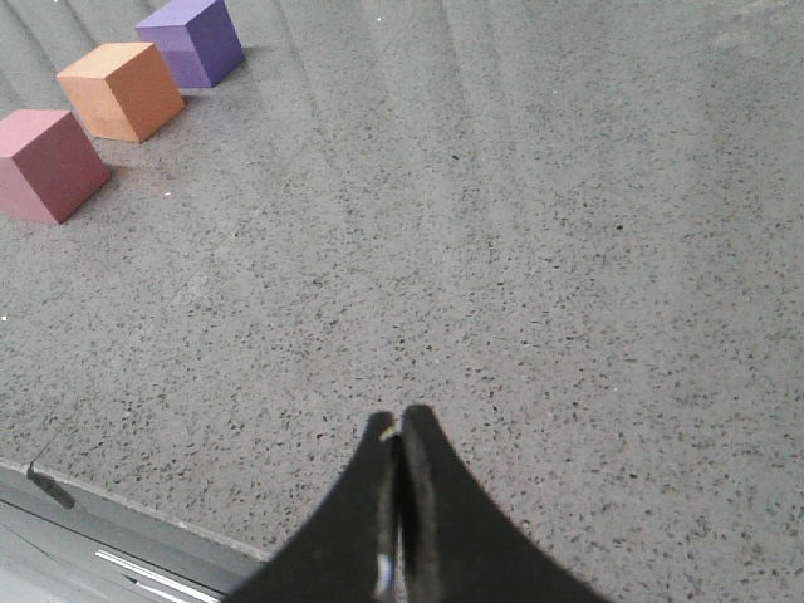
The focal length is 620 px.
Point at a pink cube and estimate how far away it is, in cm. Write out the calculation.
Position in the image: (52, 166)
Edges: (55, 111), (55, 222)
Apparent span = 222 - 111 = 111 px
Real span ~ 8.0 cm
Distance = focal length * real span / apparent span = 620 * 8.0 / 111 = 44.7 cm
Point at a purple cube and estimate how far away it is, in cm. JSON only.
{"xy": [194, 34], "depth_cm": 54.8}
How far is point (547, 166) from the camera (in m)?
0.386
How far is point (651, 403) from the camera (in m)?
0.257
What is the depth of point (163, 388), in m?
0.319
